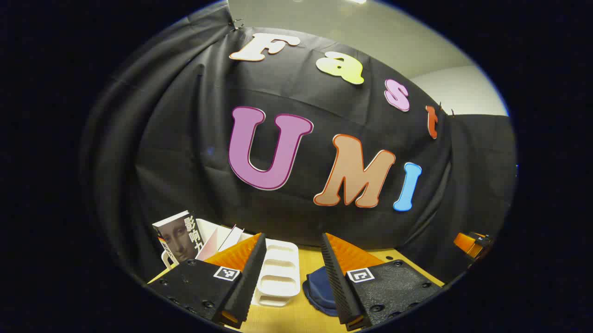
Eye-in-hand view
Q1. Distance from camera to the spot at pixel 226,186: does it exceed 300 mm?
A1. yes

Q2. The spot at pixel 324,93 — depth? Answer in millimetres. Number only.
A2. 468

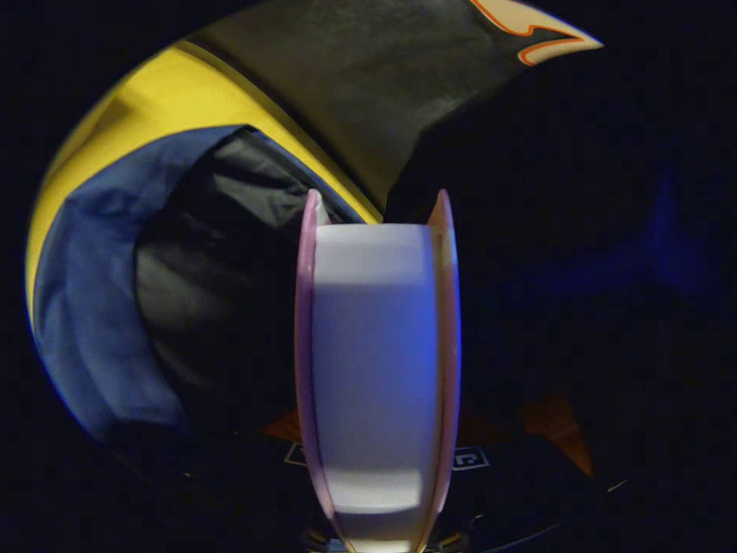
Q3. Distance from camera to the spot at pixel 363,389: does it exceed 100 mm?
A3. no

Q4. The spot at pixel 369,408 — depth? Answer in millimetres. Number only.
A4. 63

